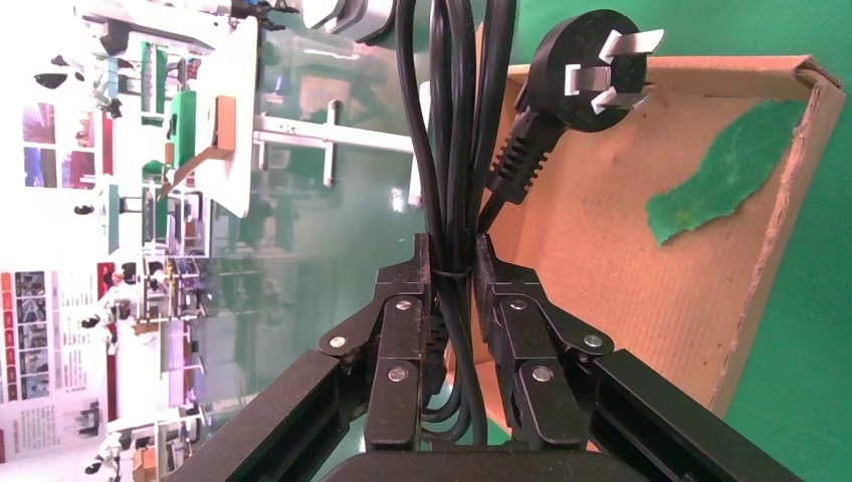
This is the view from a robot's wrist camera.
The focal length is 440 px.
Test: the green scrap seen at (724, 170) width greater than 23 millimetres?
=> yes
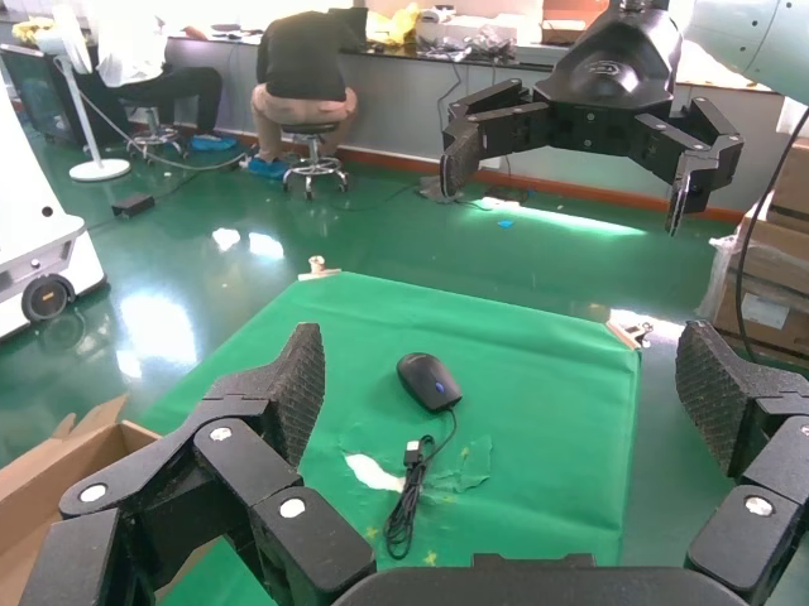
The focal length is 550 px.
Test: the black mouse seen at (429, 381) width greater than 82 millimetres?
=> no
